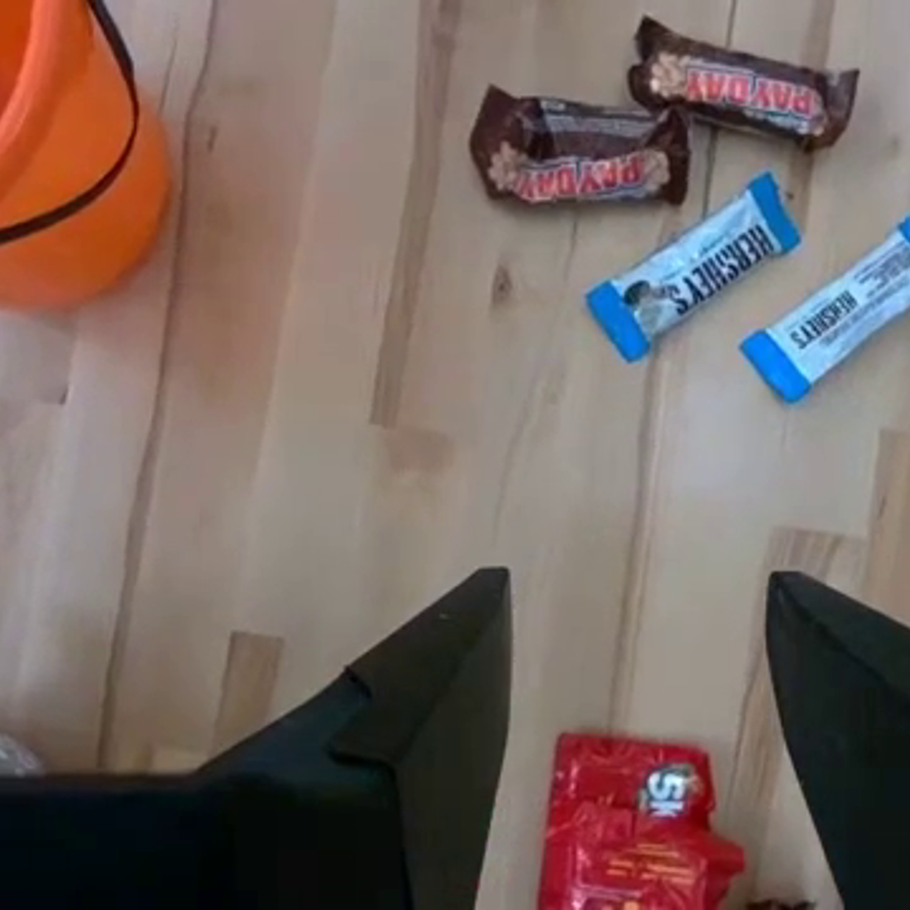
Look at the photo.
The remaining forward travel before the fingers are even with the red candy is seven inches.
